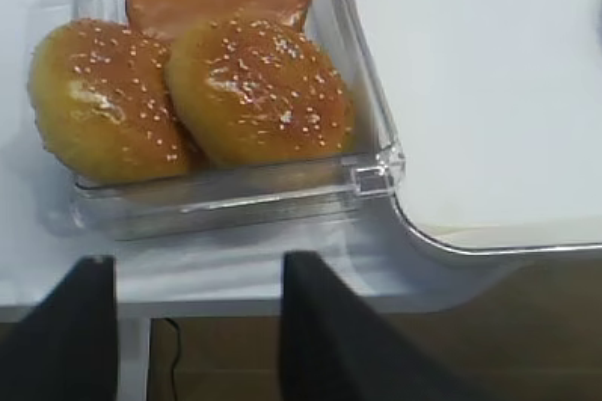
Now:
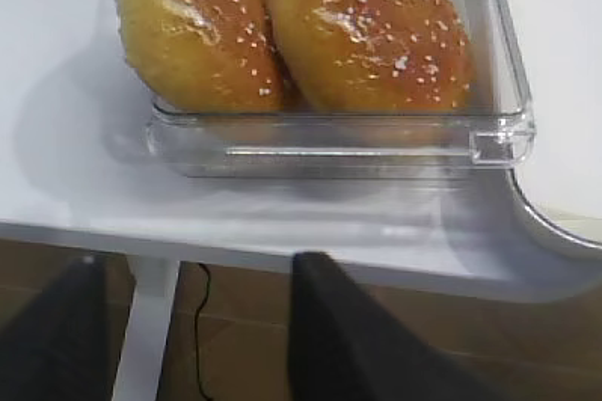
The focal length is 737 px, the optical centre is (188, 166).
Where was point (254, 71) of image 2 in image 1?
[159, 141]
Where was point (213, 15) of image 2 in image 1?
[117, 97]
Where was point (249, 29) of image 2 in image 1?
[151, 104]
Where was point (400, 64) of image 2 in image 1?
[285, 118]
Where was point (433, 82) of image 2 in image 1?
[317, 129]
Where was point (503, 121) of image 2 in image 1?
[378, 155]
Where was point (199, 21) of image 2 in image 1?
[105, 104]
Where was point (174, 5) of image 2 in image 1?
[80, 93]
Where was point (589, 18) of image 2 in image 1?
[453, 53]
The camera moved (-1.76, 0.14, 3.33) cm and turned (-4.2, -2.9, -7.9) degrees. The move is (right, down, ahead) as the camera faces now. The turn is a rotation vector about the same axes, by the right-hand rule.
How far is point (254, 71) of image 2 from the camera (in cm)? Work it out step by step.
Match in image 1: (159, 141)
Lens distortion: small
With the camera's turn undone = (159, 141) rotated by (4.2, 2.9, 7.9) degrees = (204, 86)
Shift in x = 204 - 254 = -50 px
Pixels from centre = 204 - 188 = 16 px
Depth = (focal length · move right - pixels from centre · move ahead) / shift = (737 · (-1.76) - 16 · 3.33) / (-50) = (-1297.12 - 53.28) / (-50) = -1350.4 / (-50) = 27.0 cm
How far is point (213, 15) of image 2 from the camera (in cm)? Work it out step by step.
Match in image 1: (117, 97)
Lens distortion: small
With the camera's turn undone = (117, 97) rotated by (4.2, 2.9, 7.9) degrees = (168, 36)
Shift in x = 168 - 213 = -45 px
Pixels from centre = 168 - 188 = -20 px
Depth = (focal length · move right - pixels from centre · move ahead) / shift = (737 · (-1.76) - (-20) · 3.33) / (-45) = (-1297.12 - (-66.6)) / (-45) = -1230.52 / (-45) = 27.3 cm
